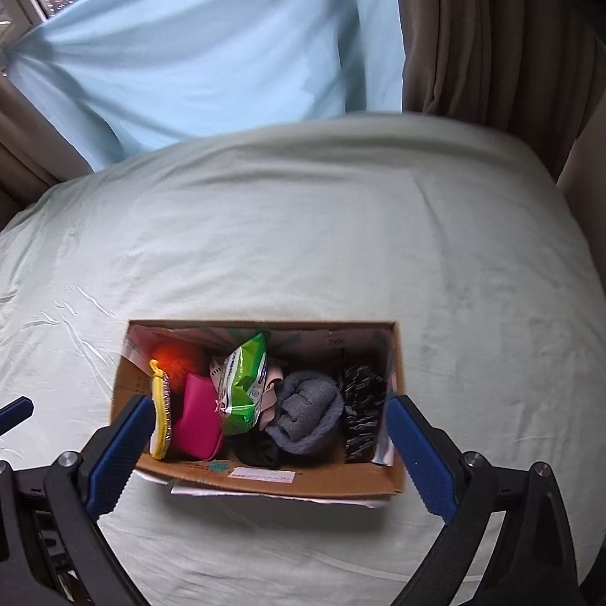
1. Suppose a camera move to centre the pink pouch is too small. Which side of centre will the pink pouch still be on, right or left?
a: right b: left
b
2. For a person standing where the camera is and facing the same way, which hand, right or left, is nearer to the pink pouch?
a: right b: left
b
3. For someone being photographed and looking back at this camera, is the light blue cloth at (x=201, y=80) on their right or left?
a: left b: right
b
